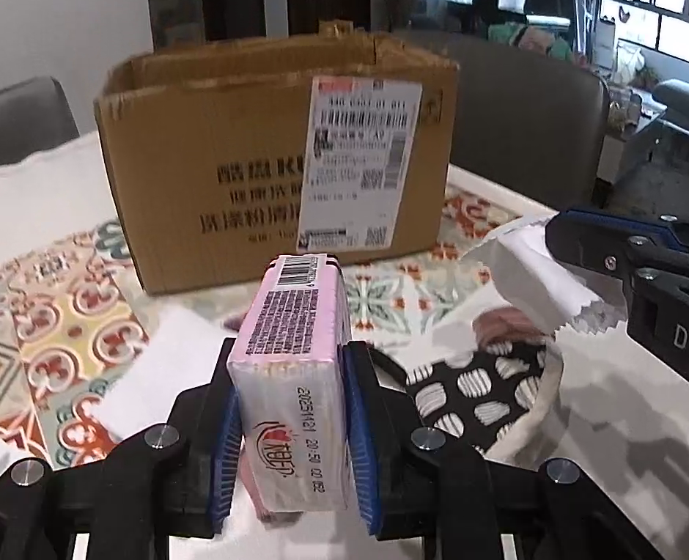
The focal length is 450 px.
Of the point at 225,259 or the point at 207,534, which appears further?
the point at 225,259

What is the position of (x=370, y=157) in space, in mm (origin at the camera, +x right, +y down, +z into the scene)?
(18, -80, 289)

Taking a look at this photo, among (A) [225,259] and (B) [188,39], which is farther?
(B) [188,39]

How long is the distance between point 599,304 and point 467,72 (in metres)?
0.483

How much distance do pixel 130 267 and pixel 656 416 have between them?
0.403m

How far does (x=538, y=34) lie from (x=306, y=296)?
1420 mm

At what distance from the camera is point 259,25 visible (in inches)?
102.62

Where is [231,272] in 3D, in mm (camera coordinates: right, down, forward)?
(-80, -5, 314)

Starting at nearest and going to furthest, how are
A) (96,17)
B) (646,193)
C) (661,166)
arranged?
(96,17) → (646,193) → (661,166)

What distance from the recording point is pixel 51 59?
1.047 meters

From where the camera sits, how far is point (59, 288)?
1.024ft

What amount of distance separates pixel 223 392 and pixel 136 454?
26 mm

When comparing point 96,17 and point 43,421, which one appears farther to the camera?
point 96,17

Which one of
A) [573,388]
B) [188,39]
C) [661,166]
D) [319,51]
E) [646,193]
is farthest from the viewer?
[188,39]

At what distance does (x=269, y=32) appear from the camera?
8.266 ft

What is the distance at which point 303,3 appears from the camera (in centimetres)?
231.1

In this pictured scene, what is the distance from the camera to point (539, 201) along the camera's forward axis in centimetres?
48.9

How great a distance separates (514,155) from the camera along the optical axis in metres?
0.505

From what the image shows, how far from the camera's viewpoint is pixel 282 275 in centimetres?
13.5

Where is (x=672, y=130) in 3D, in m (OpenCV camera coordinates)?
(2.872, -1.179, 2.965)

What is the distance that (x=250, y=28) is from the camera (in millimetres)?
2697

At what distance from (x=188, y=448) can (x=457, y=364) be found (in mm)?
193

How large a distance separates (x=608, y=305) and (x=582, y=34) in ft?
16.467
